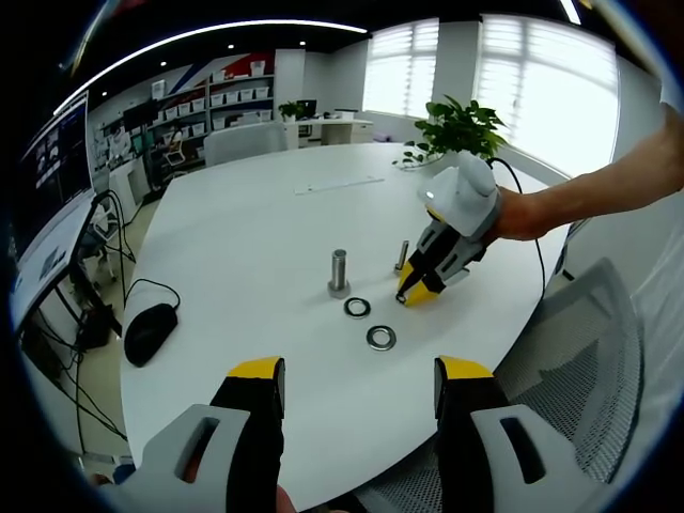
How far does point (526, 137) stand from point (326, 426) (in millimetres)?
2893

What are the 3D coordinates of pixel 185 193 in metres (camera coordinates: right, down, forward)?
(-0.583, -0.236, 0.605)

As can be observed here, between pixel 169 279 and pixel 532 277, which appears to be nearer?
pixel 169 279

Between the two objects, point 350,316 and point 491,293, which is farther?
point 491,293

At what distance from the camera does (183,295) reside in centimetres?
28.5

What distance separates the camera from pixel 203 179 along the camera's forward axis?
714 mm

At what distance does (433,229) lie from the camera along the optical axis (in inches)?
11.23

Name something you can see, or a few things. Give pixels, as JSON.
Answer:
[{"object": "thin small bolt", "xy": [403, 255]}]

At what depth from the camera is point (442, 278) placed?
0.257m

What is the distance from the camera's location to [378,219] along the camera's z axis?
495 mm

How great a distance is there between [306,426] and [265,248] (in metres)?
0.306

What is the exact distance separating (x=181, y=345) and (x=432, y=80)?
12.166 ft

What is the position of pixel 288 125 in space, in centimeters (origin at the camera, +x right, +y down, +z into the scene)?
(-76.9, -161.5, 226.1)

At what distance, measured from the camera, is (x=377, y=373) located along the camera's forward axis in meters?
0.229

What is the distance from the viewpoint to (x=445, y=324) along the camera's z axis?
0.933 feet

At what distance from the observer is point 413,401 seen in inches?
7.98

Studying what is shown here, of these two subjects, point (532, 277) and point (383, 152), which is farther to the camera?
point (383, 152)

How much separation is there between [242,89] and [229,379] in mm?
4731
